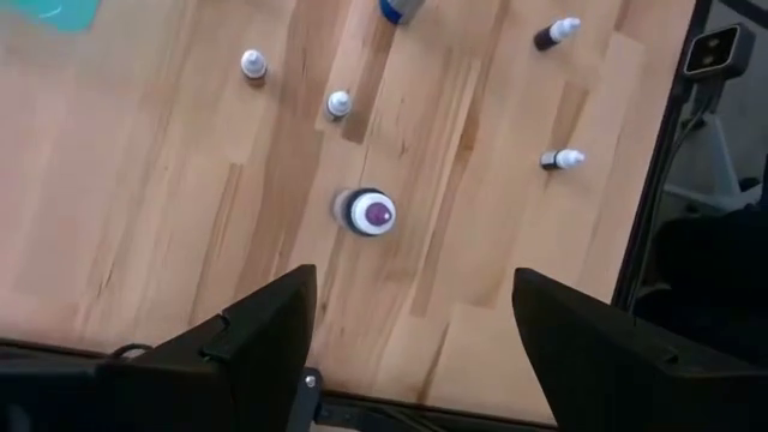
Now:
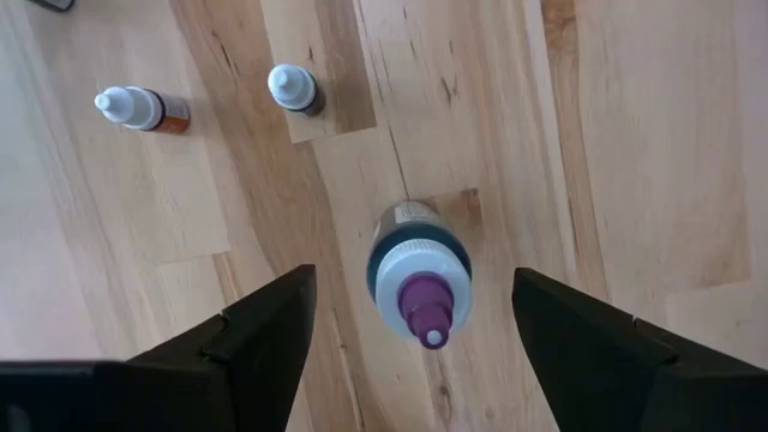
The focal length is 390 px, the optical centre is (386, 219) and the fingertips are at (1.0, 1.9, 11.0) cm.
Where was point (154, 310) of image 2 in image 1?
[171, 177]
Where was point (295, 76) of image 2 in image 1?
[348, 100]
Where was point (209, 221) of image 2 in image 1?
[242, 143]
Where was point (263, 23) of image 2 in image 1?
[332, 62]
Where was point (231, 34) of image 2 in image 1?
[313, 55]
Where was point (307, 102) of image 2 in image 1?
[342, 114]
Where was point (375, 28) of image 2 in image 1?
[385, 98]
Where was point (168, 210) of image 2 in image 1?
[220, 123]
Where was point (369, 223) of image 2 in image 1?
[332, 190]
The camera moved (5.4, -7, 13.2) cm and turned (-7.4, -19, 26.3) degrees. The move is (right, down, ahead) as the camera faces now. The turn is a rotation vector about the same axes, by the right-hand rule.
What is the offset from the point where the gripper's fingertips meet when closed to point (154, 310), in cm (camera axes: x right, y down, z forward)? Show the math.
Match in image 1: (171, 177)
Lens distortion: small
With the camera's turn undone = (171, 177) rotated by (7.4, 19, -26.3) degrees = (306, 197)
Parallax in x = 306 - 154 = 152 px
Pixels from centre = 306 - 386 = -80 px
Depth = (focal length * move right - pixels from centre * move ahead) / parallax = (390 * 5.4 - (-80) * 13.2) / 152 = (2106 - (-1056)) / 152 = 3162 / 152 = 20.8 cm
Right of the camera ≈ -12.5 cm
Down from the camera ≈ 4.9 cm
Offset = (right, down, depth) - fingertips = (-12.5, 4.9, 20.8) - (1.0, 1.9, 11.0) = (-13.5, 3.0, 9.8) cm
Would closing now pinch that exact spot? no
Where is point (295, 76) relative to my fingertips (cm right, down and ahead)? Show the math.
Match in image 1: (348, 100)
Lens distortion: small
With the camera's turn undone = (348, 100) rotated by (7.4, 19, -26.3) degrees = (412, 45)
Parallax in x = 412 - 295 = 117 px
Pixels from centre = 412 - 386 = 26 px
Depth = (focal length * move right - pixels from centre * move ahead) / parallax = (390 * 5.4 - 26 * 13.2) / 117 = (2106 - 343.2) / 117 = 1762.8 / 117 = 15.1 cm
Right of the camera = (x - centre x) * depth / focal length = (295 - 386) * 15.1 / 390 = -3.5 cm
Down from the camera = (y - centre y) * depth / focal length = (76 - 219) * 15.1 / 390 = -5.5 cm
Offset = (right, down, depth) - fingertips = (-3.5, -5.5, 15.1) - (1.0, 1.9, 11.0) = (-4.5, -7.4, 4.1) cm
Would closing now pinch that exact spot? no
